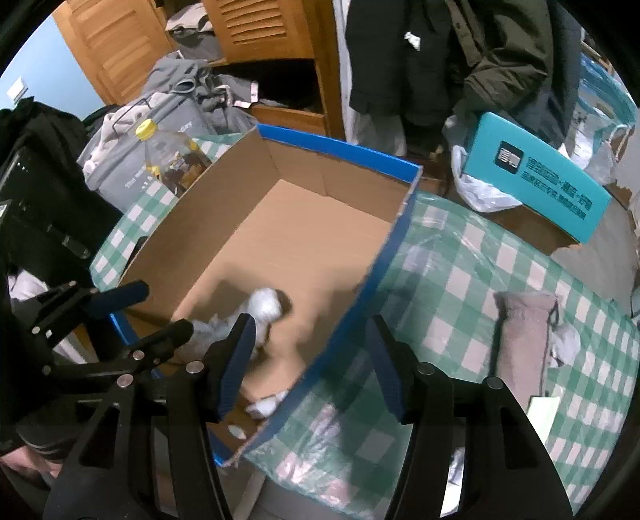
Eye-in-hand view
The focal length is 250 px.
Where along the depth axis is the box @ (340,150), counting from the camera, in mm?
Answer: 246 mm
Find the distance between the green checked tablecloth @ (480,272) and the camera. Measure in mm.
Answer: 253 mm
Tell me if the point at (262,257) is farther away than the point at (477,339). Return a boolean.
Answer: True
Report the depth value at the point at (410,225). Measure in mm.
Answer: 290 mm
